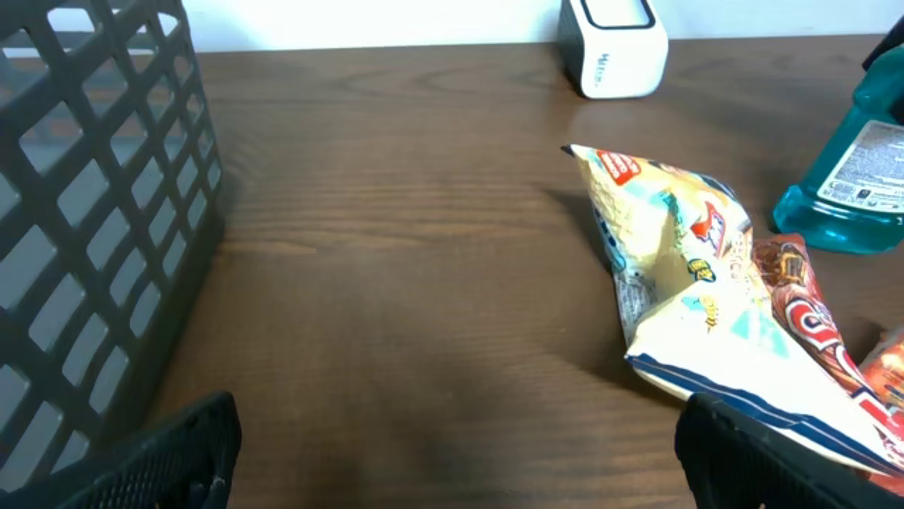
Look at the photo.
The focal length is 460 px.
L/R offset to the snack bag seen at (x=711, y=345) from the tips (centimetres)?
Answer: Right by 10.3 centimetres
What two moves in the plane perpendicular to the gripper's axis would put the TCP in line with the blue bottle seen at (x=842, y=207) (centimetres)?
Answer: Right by 25.6 centimetres and down by 3.1 centimetres
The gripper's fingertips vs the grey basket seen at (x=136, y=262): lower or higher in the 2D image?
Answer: Lower
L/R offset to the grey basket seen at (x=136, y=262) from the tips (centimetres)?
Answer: Left by 14.5 centimetres
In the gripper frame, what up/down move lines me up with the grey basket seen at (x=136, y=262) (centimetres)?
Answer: Down by 2.2 centimetres
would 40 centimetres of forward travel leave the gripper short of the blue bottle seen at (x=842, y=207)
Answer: No
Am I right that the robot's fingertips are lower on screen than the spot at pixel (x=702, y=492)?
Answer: No
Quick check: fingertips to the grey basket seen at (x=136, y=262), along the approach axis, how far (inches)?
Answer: 4.5 inches
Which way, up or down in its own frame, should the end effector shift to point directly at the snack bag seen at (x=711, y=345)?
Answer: Down
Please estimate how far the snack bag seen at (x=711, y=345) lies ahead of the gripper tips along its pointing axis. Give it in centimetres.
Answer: 7.8 centimetres
